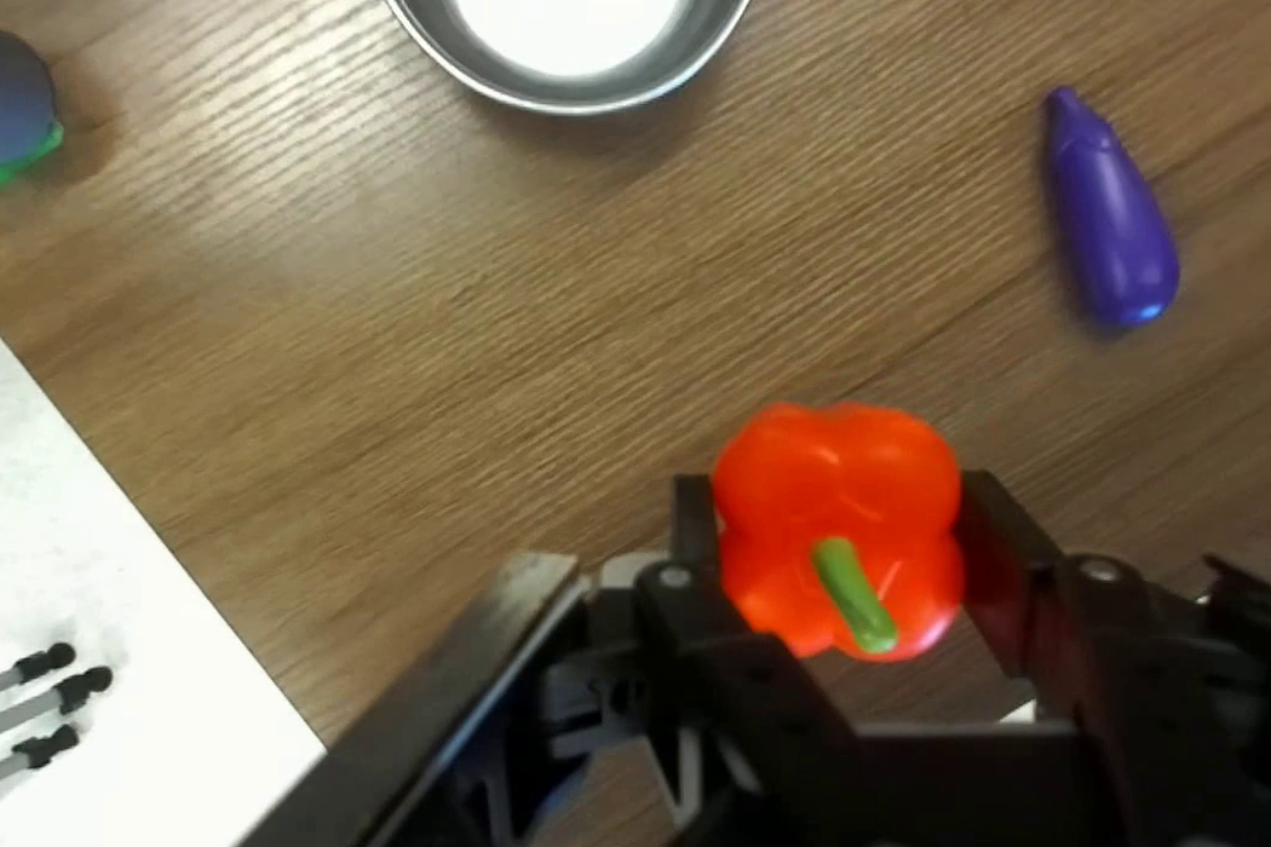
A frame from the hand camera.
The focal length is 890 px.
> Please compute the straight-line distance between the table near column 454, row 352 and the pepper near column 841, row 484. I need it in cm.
Around 20.2 cm
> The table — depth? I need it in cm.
Around 31.9 cm
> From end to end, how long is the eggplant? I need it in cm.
Around 8.8 cm
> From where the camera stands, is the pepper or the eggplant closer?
The pepper
